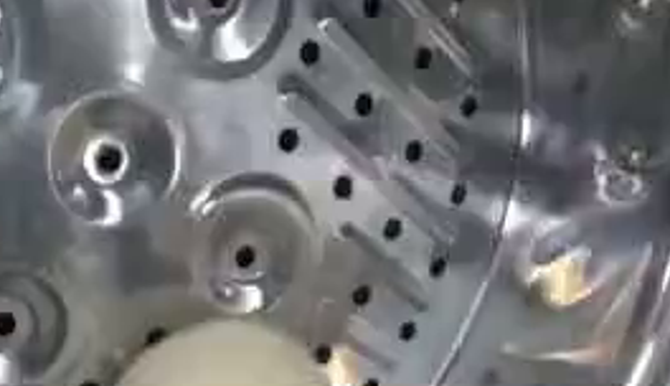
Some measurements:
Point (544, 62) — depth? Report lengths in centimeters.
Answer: 27.7
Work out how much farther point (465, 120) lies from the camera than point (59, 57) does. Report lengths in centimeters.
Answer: 7.4
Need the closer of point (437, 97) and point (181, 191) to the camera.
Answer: point (181, 191)
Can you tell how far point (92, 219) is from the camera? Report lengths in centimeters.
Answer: 21.4
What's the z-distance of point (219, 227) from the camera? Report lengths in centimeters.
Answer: 23.5
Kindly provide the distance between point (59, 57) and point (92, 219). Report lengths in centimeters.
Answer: 4.2
